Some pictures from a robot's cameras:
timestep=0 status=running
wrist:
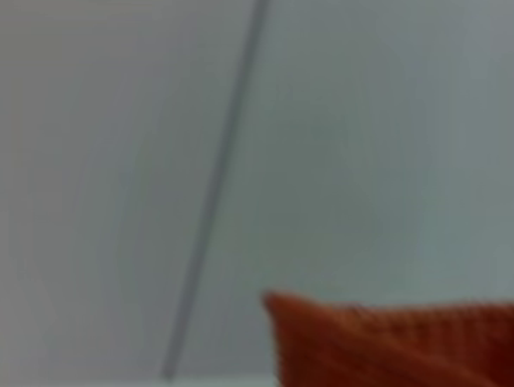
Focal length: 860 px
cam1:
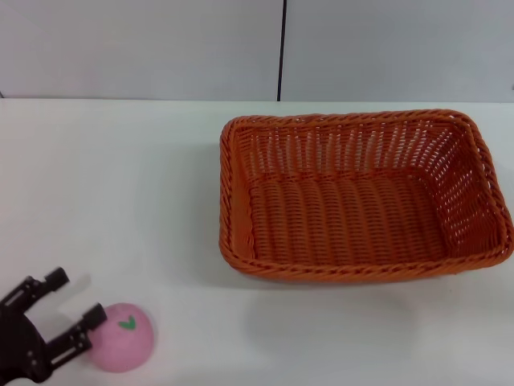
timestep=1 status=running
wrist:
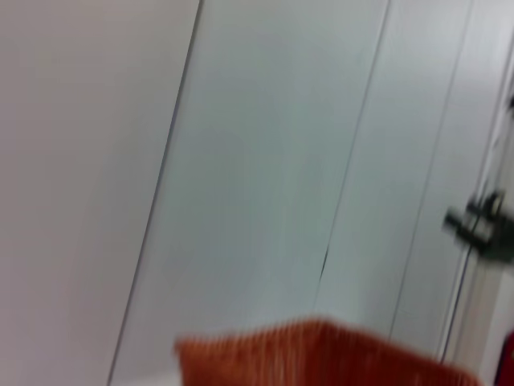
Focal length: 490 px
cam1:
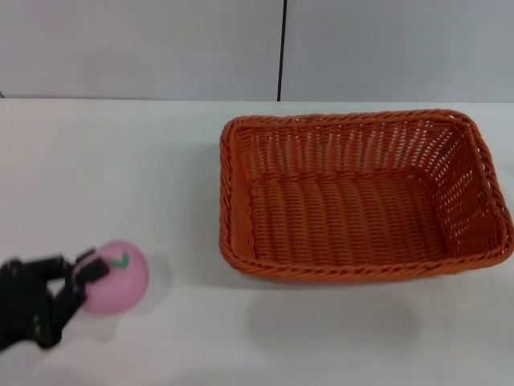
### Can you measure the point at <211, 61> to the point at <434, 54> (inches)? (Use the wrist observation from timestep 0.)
About 7.5 inches

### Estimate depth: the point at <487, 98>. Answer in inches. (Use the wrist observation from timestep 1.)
About 43.9 inches

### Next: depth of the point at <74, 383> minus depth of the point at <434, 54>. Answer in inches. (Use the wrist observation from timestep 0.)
About -4.5 inches

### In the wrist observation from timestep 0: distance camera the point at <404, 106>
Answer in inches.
About 24.9 inches

